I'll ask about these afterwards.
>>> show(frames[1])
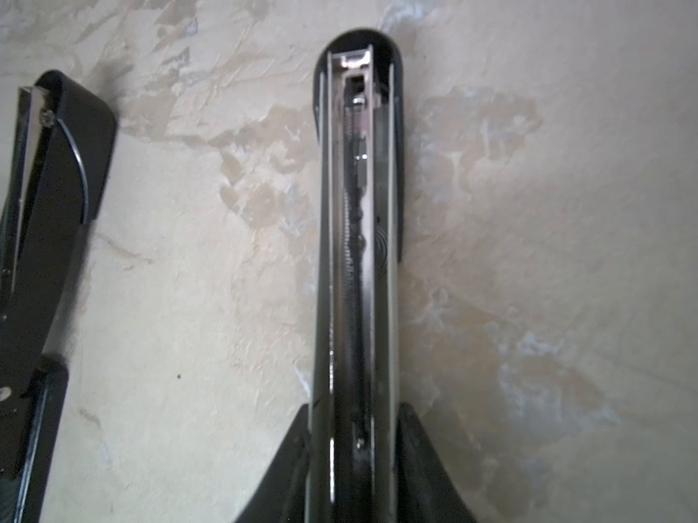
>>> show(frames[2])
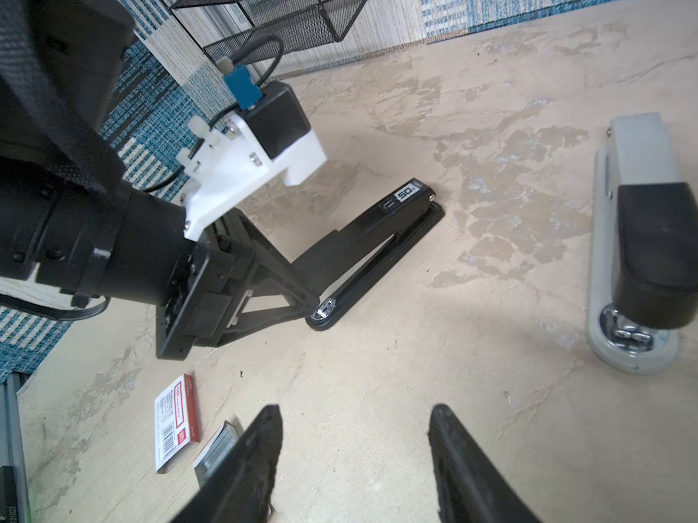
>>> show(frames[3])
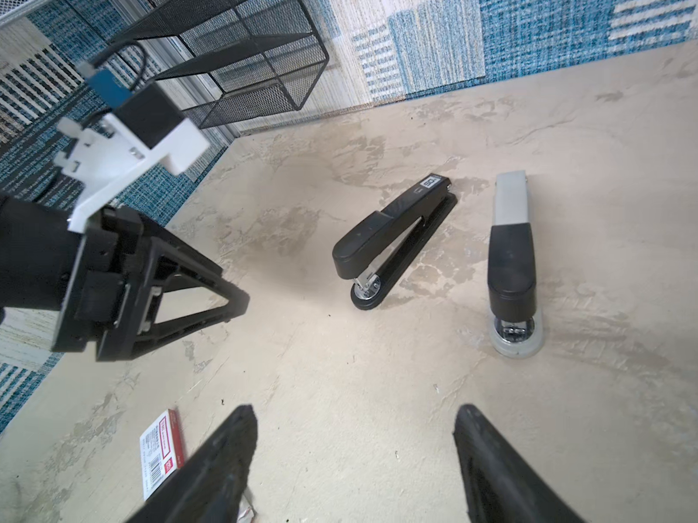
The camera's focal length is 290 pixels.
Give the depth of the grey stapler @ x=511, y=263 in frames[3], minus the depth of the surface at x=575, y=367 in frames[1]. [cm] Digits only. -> 10.1
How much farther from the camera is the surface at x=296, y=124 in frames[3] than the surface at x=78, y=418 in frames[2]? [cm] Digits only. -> 25.9
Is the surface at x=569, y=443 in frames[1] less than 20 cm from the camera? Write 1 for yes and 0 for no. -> 1
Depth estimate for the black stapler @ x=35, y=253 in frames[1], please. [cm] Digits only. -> 14.4
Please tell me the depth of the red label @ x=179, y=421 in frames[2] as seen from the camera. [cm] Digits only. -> 27.8
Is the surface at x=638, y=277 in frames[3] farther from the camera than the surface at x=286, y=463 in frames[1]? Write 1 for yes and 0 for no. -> 1
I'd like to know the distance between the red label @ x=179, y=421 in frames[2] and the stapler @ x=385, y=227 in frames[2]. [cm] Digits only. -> 25.2
